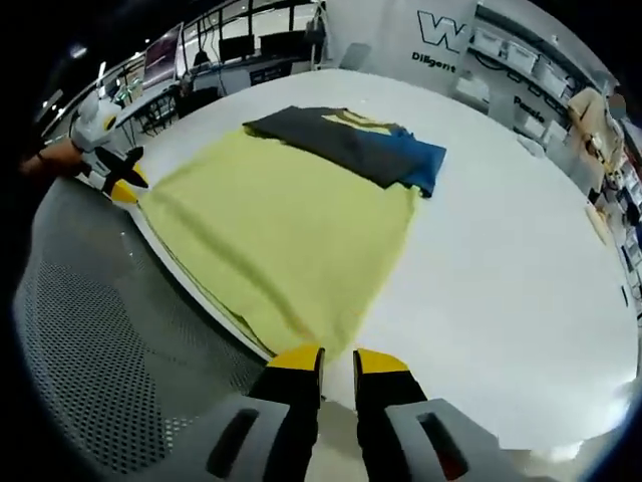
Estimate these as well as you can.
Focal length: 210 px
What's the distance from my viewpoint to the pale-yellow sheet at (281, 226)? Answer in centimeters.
Around 20.6 cm.
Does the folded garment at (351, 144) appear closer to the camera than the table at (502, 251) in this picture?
no
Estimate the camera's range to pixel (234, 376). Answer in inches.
Close to 5.1 in.
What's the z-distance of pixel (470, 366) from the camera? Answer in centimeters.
It's roughly 13.6 cm from the lens.
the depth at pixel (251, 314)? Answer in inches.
The camera is 6.1 in from pixel (251, 314).
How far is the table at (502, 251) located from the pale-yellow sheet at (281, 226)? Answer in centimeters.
approx 26.8 cm
